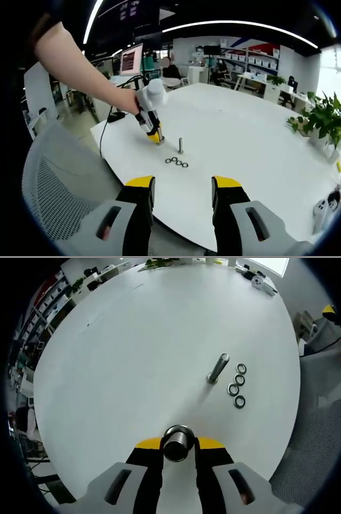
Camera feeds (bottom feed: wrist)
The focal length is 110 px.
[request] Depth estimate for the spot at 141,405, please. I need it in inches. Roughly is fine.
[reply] 6 in
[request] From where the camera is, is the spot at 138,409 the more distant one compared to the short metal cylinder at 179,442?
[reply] yep
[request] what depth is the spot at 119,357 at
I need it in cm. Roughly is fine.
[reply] 18 cm
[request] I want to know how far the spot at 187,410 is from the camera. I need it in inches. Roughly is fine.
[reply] 6 in
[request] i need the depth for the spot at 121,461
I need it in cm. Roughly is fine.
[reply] 13 cm
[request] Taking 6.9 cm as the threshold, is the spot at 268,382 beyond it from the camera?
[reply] yep
